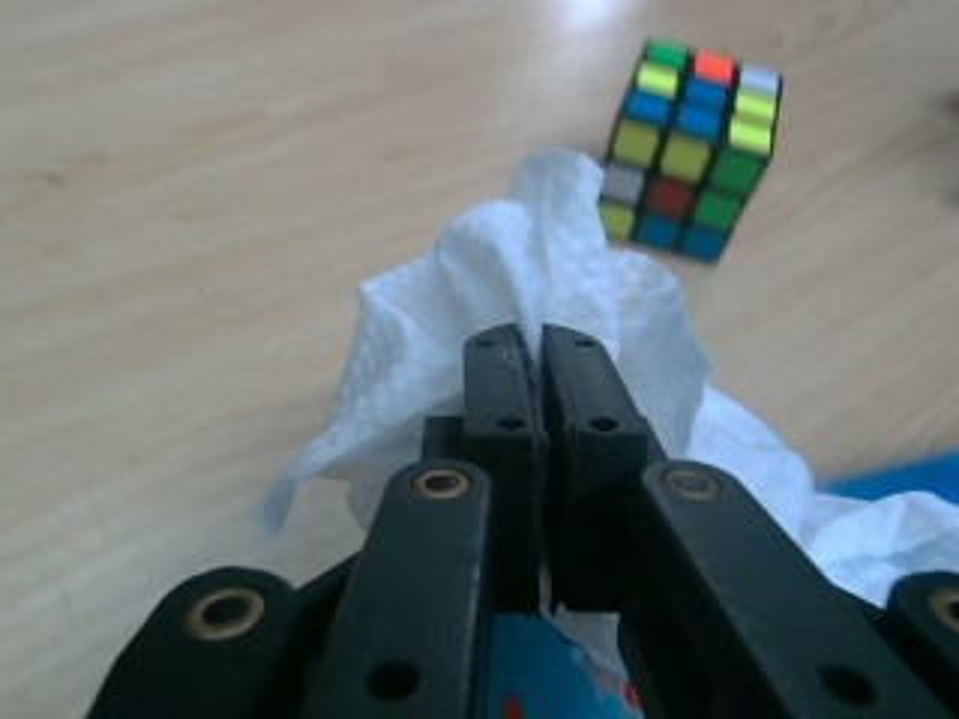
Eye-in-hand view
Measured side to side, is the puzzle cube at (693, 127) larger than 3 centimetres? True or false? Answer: true
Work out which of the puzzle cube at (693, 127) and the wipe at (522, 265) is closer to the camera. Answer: The wipe.
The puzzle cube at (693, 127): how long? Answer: around 7.6 centimetres
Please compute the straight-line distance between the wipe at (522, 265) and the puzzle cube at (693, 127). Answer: Best guess: 14.1 centimetres.
